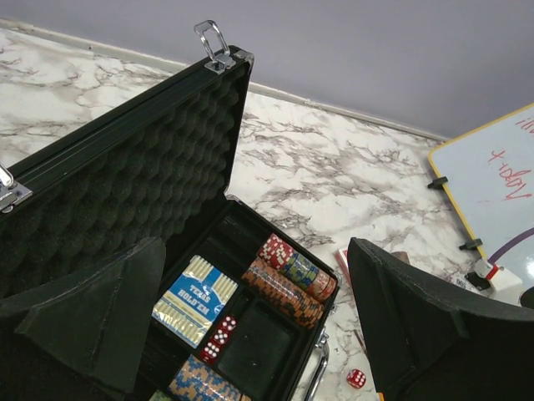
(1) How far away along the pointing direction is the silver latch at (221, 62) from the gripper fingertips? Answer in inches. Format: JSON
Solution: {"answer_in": 7.5}
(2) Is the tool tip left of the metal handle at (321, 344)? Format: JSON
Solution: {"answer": true}
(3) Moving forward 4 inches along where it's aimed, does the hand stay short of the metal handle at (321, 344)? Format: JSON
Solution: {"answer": false}
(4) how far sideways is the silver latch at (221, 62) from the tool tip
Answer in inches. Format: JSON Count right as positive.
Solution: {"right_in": -1.4}
